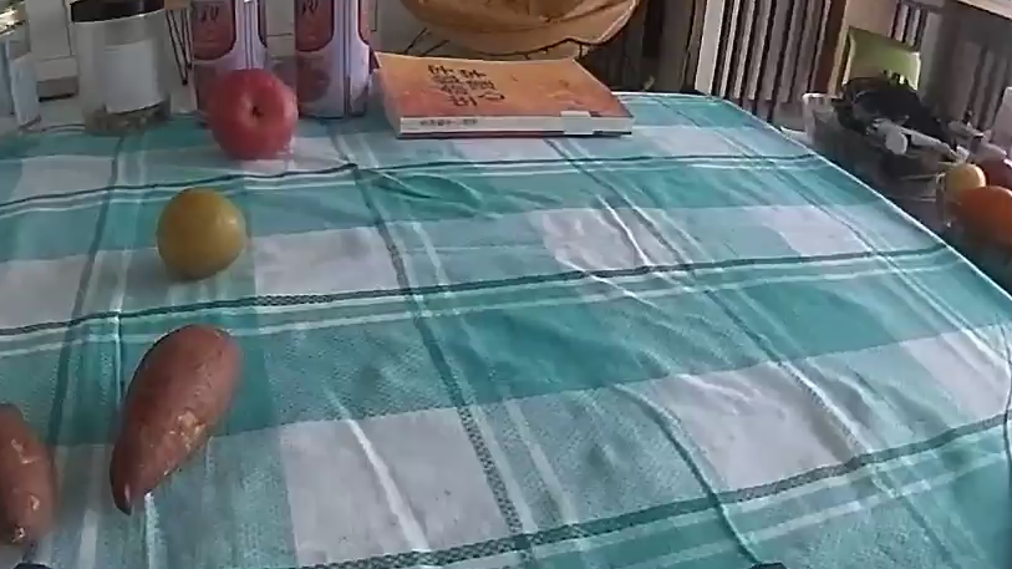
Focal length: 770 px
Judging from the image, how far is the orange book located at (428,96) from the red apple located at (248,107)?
6.6 inches
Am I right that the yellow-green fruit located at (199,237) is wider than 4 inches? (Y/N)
N
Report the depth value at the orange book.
24.7 inches
